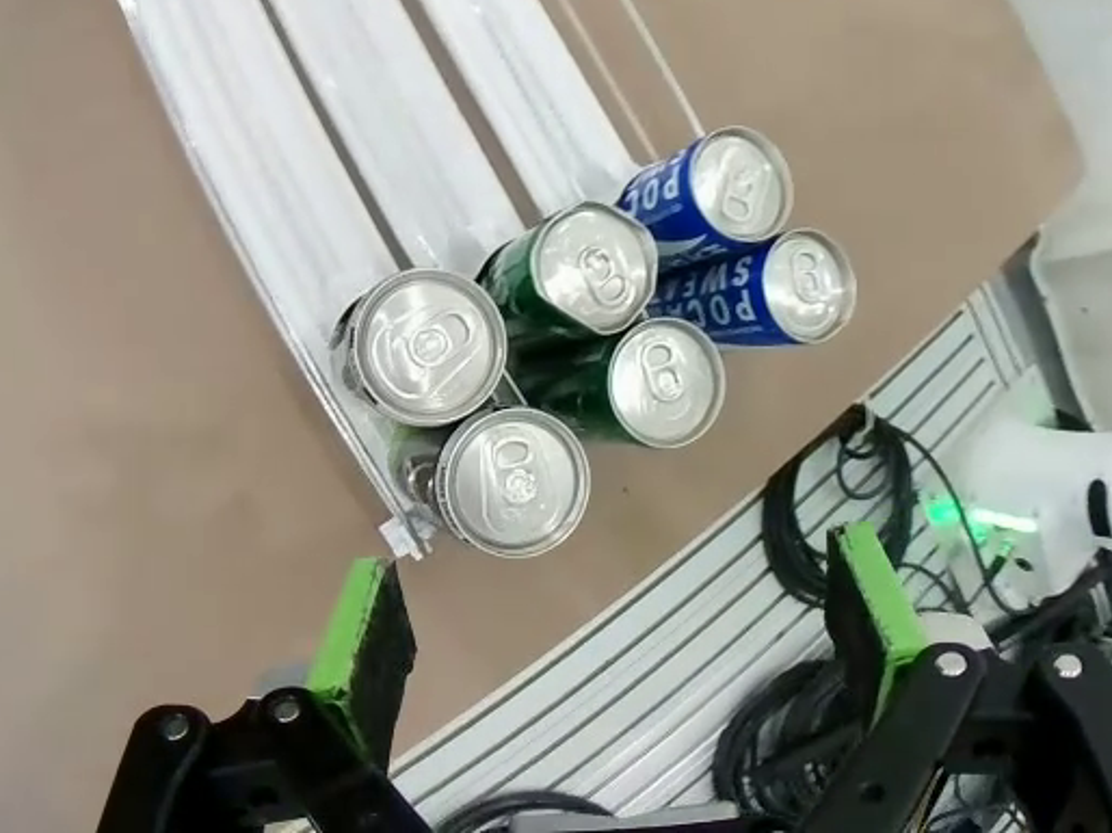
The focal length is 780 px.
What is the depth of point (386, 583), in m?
0.130
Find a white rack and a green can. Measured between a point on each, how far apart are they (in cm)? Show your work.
White rack: pixel (340, 163), depth ≈ 38.7 cm
Green can: pixel (576, 280), depth ≈ 29.1 cm
Difference in the image plane ≈ 14.8 cm
Depth difference = 38.7 − 29.1 = 9.6 cm
Straight-line distance = √(difference in the image plane² + depth difference²) = √(14.8² + 9.6²) = 17.6 cm
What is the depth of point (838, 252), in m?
0.348
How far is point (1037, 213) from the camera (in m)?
0.638
